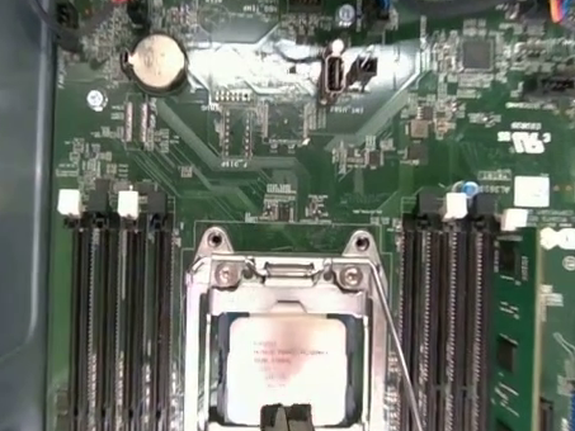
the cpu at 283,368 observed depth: 7.3 in
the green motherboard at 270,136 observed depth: 7.7 in
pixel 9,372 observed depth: 6.4 in
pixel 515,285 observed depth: 7.0 in
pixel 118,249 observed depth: 7.3 in
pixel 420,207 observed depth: 7.1 in
